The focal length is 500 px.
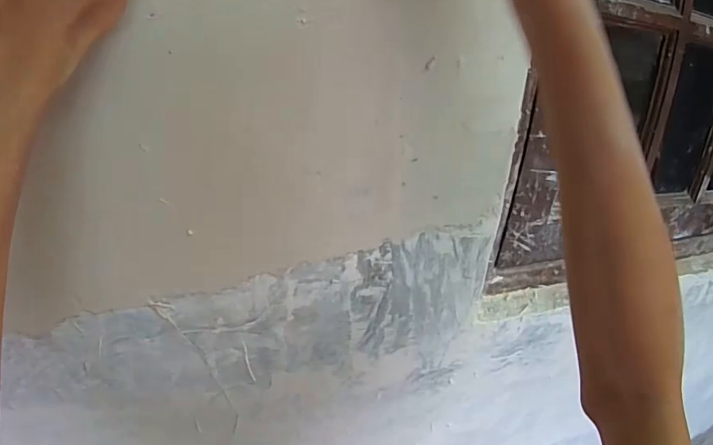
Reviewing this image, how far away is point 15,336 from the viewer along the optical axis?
1.178ft

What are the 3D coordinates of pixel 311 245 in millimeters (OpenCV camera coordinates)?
(-35, 18, 386)

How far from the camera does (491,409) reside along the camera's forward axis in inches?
24.19

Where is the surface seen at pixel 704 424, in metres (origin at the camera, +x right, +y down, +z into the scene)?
(1.006, 0.543, 1.075)

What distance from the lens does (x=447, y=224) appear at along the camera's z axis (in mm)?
410

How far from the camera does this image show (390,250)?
408mm

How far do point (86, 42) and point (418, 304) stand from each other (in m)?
0.347

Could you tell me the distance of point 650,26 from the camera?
0.387 meters

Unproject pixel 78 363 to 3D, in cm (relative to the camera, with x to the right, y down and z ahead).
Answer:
(-25.4, 13.1, 39.7)

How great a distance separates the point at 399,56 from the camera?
0.317m

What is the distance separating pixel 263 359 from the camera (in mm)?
445

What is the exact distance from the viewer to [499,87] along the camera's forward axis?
13.76 inches

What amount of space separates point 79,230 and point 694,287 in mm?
736

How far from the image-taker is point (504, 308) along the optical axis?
0.508 metres
